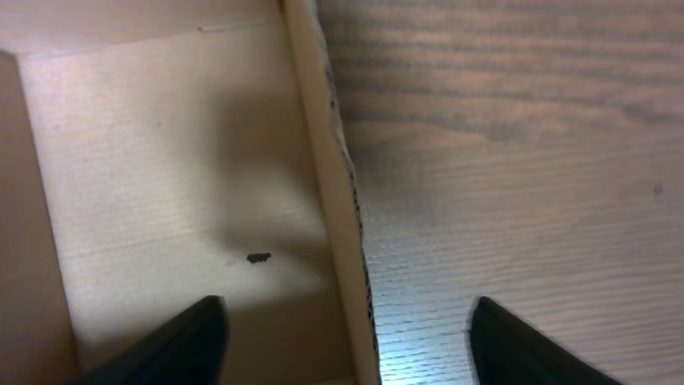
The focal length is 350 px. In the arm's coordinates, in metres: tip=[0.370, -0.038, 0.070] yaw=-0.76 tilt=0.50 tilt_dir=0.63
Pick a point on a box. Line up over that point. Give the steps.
Box: pixel (176, 171)
Where the gripper would land: (327, 265)
Gap right in the image ~ -0.075 m
Gap up in the image ~ 0.046 m
Image right, in the arm's axes = (cos(yaw), sin(yaw)) = (cos(-0.76), sin(-0.76)) = (0.725, -0.689)
Image up, in the arm's axes = (-sin(yaw), cos(yaw)) = (0.689, 0.725)
Move = gap right * image right + gap up * image up = -0.075 * (0.725, -0.689) + 0.046 * (0.689, 0.725) = (-0.023, 0.085) m
Target = tip + move = (0.370, -0.038) + (-0.023, 0.085) = (0.347, 0.047) m
Length of the move = sqrt((-0.023)**2 + 0.085**2) = 0.088 m
Lined up before the move (within 0.02 m)? 0.088 >= 0.02, so no
